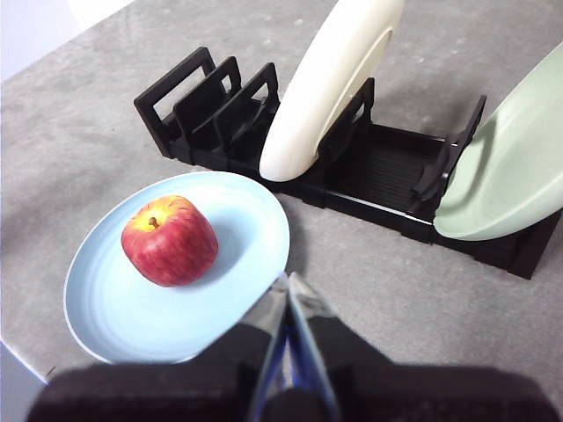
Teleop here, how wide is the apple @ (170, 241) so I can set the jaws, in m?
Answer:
approx. 0.073 m
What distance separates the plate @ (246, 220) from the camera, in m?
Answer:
approx. 0.378 m
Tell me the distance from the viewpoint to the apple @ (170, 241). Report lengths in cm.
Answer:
approx. 29.9 cm
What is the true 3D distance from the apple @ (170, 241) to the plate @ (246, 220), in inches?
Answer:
approx. 3.7 in
